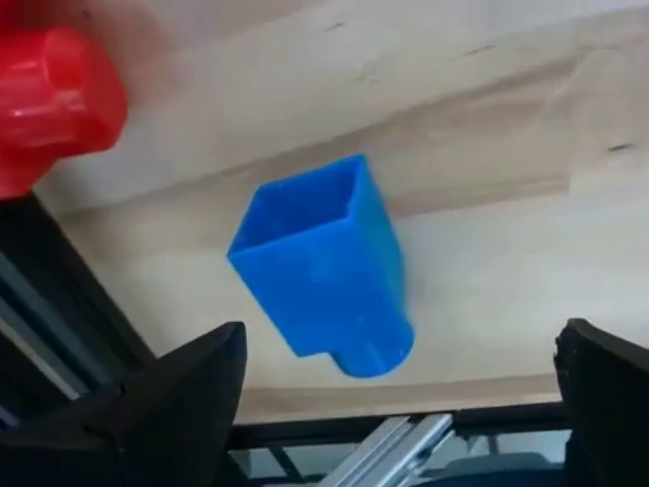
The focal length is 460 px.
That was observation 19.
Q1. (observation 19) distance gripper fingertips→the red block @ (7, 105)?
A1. It's 9.7cm.

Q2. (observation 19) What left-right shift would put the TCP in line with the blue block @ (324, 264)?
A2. I'd say 1.8cm left.

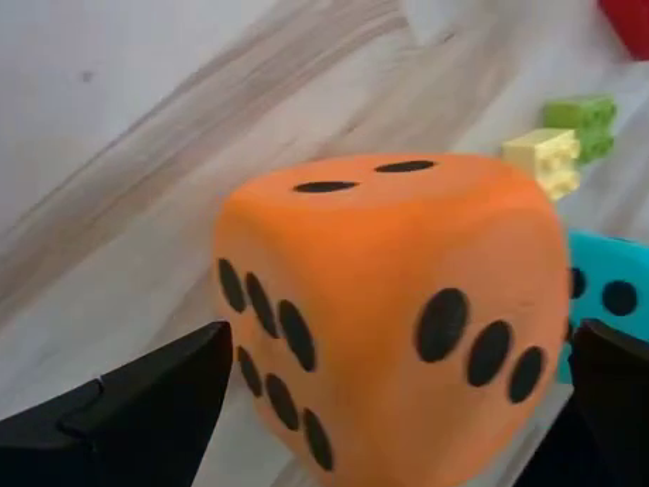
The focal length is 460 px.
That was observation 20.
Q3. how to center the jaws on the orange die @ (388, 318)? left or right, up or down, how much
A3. Approximately 0.4cm left and 1.4cm up.

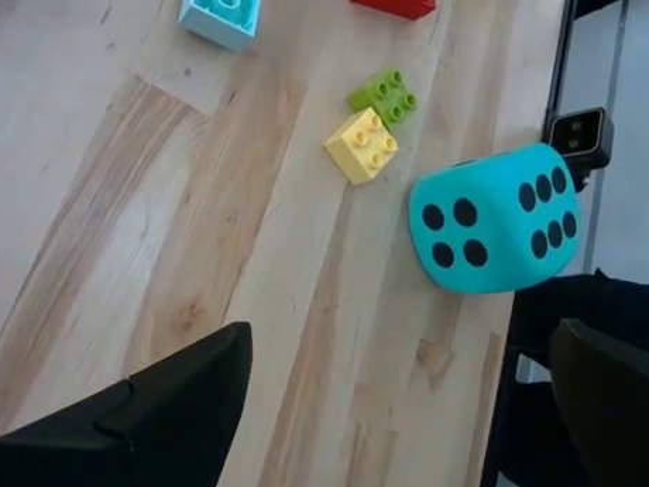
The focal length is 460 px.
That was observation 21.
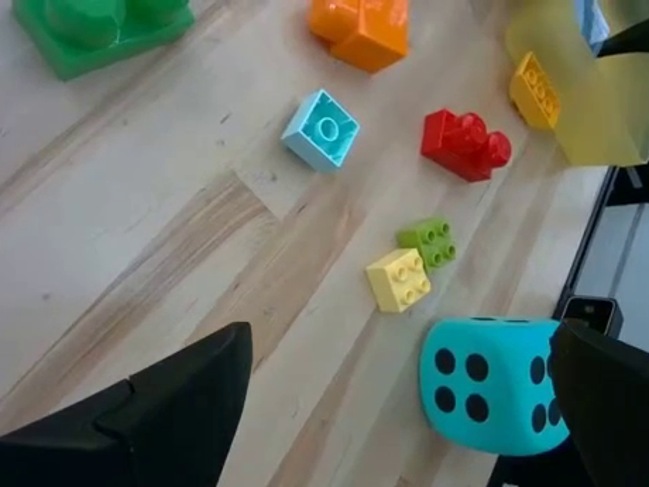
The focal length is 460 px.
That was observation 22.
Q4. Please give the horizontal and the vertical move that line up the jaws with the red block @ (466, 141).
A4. Move 6.4cm right and 2.3cm up.

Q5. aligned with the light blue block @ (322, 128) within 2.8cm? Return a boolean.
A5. false

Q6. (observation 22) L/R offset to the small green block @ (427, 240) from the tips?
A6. Maybe 3.5cm right.

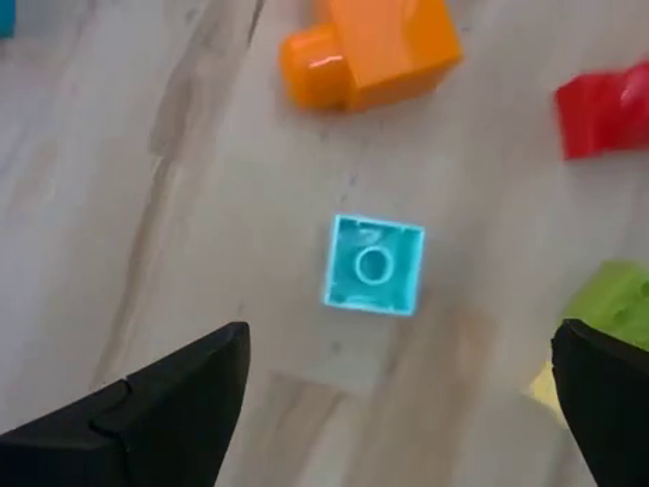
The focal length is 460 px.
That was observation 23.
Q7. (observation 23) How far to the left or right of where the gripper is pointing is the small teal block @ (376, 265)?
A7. It comes to 0.4cm left.

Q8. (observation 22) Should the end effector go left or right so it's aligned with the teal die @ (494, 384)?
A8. Easy: right.

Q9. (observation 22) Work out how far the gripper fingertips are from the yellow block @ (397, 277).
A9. Around 17.6cm to the yellow block @ (397, 277).

